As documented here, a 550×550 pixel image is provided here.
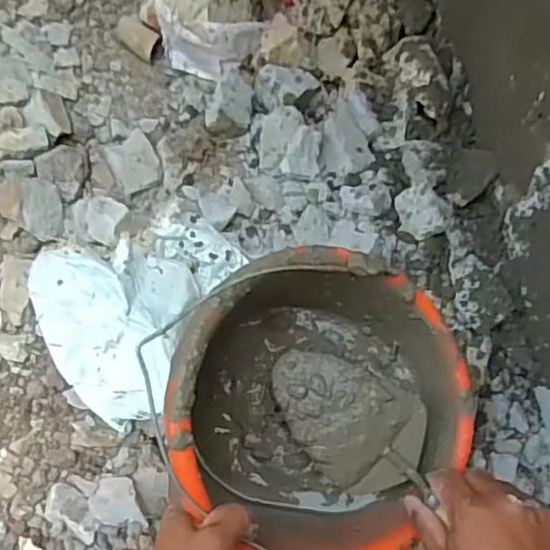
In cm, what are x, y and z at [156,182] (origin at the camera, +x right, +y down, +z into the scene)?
(-26.8, -19.4, 150.1)

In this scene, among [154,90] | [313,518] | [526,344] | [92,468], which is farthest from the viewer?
[154,90]

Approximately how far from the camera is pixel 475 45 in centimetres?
146.6

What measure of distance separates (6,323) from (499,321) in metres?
1.088

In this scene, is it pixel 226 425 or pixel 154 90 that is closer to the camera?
pixel 226 425

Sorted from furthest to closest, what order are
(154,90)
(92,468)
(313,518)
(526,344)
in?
(154,90), (526,344), (92,468), (313,518)

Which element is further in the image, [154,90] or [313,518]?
[154,90]

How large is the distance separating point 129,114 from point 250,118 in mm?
283

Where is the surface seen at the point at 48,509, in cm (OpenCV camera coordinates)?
(-46.2, 47.9, 121.2)

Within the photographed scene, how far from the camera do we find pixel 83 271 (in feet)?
4.335

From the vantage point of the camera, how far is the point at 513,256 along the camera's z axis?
1.453 m

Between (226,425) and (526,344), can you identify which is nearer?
(226,425)

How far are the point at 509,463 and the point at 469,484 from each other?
1.050 m

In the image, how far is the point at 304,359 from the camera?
1.580 ft

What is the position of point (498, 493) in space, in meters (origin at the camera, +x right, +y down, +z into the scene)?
(0.151, 0.147, 0.403)

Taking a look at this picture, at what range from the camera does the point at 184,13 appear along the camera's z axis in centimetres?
147.8

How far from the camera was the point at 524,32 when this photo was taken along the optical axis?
49.87 inches

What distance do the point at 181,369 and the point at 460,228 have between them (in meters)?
1.149

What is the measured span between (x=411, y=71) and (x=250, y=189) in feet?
1.410

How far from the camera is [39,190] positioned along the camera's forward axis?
56.49 inches

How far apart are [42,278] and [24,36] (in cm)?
59.4

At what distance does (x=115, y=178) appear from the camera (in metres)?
1.501

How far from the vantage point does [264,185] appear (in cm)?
152.7
